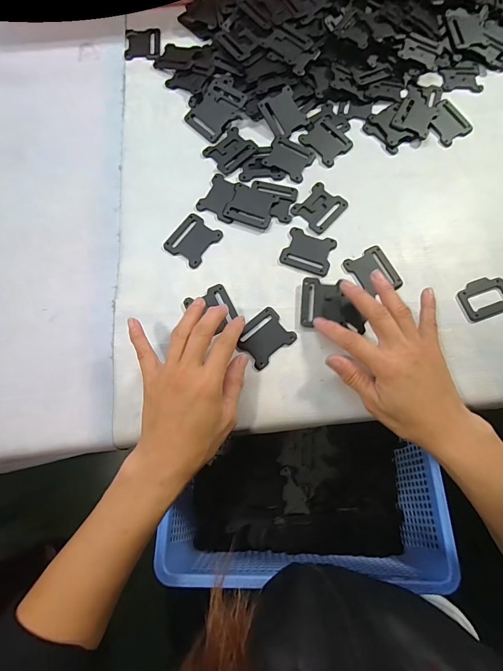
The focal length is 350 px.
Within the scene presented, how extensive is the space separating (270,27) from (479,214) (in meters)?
0.325

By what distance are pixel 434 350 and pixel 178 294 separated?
9.68 inches

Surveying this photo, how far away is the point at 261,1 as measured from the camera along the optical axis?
0.422m

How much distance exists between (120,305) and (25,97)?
31.0 cm

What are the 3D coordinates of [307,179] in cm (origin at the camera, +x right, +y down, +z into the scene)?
(6.3, -17.5, 39.7)

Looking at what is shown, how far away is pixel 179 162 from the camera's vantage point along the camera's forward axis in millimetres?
406

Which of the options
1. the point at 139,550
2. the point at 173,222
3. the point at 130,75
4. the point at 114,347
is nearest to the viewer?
the point at 139,550

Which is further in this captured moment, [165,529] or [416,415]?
[165,529]

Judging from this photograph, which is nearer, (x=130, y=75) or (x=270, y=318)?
(x=270, y=318)

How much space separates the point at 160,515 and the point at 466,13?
26.42 inches

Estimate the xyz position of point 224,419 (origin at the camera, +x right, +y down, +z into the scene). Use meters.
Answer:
(-0.022, 0.068, 0.287)

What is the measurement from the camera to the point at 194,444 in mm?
268

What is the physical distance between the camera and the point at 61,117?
42.6cm

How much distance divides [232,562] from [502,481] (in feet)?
0.932

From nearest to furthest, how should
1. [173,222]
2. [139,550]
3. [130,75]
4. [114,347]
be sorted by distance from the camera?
[139,550] → [114,347] → [173,222] → [130,75]

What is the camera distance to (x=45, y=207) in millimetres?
394

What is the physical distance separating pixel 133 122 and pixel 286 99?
0.600 feet

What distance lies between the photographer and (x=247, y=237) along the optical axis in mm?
379

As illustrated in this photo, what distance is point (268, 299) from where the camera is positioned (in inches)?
14.18

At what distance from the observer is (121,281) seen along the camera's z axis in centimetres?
36.5

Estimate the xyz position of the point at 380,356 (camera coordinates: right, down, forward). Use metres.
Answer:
(0.108, 0.017, 0.295)

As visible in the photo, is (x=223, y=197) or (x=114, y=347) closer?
(x=114, y=347)

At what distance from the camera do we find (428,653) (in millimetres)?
195
